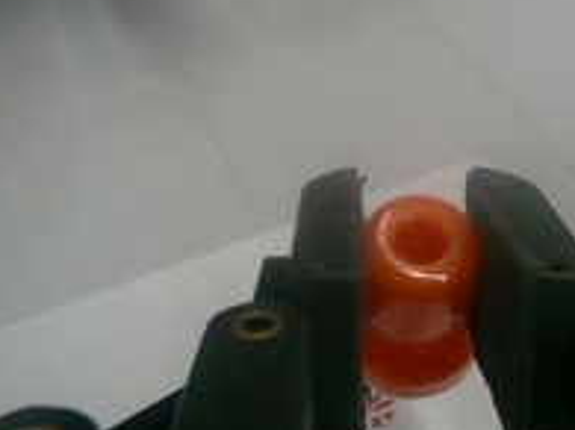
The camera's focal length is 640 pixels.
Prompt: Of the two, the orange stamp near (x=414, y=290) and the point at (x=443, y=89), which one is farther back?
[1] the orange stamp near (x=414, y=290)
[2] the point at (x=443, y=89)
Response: 2

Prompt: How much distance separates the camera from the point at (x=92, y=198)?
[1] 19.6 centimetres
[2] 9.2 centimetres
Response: 1

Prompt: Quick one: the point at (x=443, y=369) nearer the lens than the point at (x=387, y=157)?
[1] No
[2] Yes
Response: 2

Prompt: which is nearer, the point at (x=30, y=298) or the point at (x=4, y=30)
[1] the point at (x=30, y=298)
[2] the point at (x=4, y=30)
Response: 1

